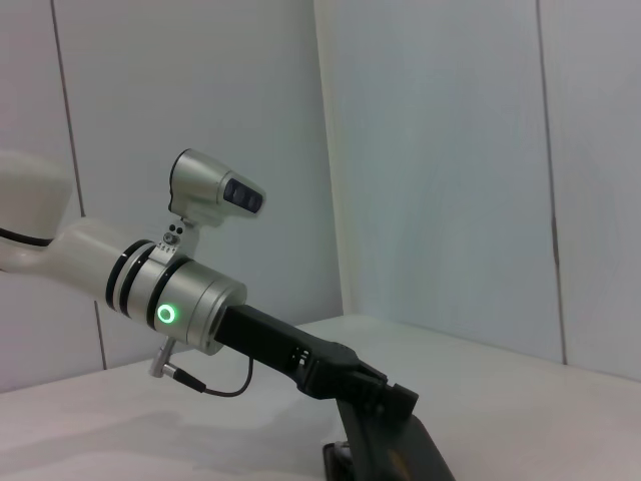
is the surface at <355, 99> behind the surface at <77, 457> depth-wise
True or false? true
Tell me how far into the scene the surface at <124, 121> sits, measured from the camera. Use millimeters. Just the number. 784
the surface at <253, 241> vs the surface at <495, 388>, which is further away surface at <253, 241>
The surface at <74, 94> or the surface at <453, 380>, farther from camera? surface at <74, 94>
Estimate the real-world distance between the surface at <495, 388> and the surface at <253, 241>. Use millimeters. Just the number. 438
